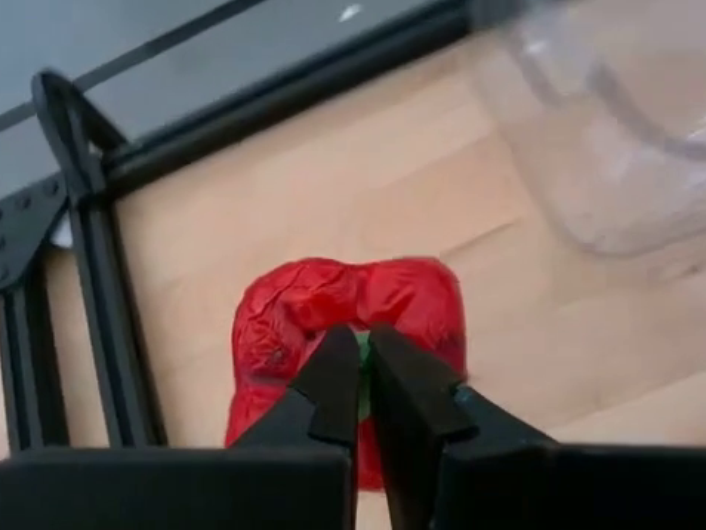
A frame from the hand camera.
Of the two, pixel (634,253) and the small red pepper at pixel (410,304), which is closest to the camera? Return JSON.
Answer: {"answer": "small red pepper at pixel (410,304)"}
How far do you reckon pixel (258,172) is from the small red pepper at pixel (410,304)? Report lengths in millimetres. Return JSON.
Answer: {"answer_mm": 187}
Work out how far the black frame rail at pixel (99,316) is from the camera's viewpoint. Report lengths in millimetres. Return JSON.
Answer: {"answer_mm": 246}
If you measured straight from the black frame rail at pixel (99,316) to pixel (425,320) with a ruler, what would you get? Report lengths in millimetres. Return JSON.
Answer: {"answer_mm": 200}
Which one's nearer, pixel (548,61) or pixel (620,231)? Return JSON.
Answer: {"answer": "pixel (620,231)"}
Not the pixel distance, the real one: how far is pixel (43,252) from pixel (620,231)? Report lengths in millimetres. Return JSON.
Answer: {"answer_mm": 324}
What distance is pixel (505,425) from the camera at? Report lengths in millimetres. Return JSON.
Answer: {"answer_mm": 64}
How far is pixel (258,172) from where the picture was taken? Report lengths in millimetres. Return JSON.
Answer: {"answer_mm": 281}
